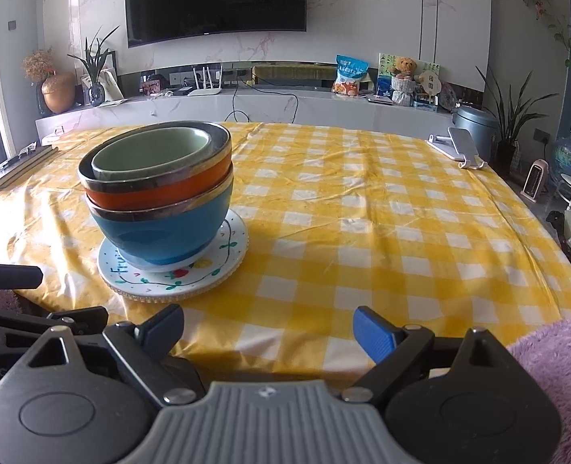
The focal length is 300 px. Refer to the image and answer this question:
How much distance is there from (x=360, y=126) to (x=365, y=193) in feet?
4.315

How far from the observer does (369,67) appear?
150.5 centimetres

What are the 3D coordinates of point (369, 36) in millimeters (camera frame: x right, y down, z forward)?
(484, -1098, 1396)

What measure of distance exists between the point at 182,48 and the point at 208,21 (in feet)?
0.914

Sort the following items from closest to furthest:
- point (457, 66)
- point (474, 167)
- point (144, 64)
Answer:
point (474, 167), point (457, 66), point (144, 64)

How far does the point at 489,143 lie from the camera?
46.70 inches

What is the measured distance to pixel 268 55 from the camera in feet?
5.126

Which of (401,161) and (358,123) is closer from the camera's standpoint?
(401,161)

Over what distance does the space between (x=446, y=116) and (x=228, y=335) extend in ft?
5.380

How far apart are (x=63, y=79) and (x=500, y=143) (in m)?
2.998

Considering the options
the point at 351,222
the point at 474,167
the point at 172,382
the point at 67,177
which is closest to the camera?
the point at 172,382

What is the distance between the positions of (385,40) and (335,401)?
1832 mm

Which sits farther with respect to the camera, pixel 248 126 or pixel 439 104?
pixel 439 104

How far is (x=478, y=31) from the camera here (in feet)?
3.991

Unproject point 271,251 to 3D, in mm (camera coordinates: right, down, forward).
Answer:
(-11, 16, 246)

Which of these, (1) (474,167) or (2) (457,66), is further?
(2) (457,66)

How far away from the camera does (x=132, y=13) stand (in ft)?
4.495

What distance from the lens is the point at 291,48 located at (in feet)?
4.977

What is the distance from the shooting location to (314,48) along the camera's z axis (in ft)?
4.902

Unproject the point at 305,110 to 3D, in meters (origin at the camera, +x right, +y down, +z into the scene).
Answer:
(0.109, -0.632, 1.488)

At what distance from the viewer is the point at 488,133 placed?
115.6 centimetres

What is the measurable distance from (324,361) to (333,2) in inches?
70.46

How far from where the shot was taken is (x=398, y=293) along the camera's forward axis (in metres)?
0.211
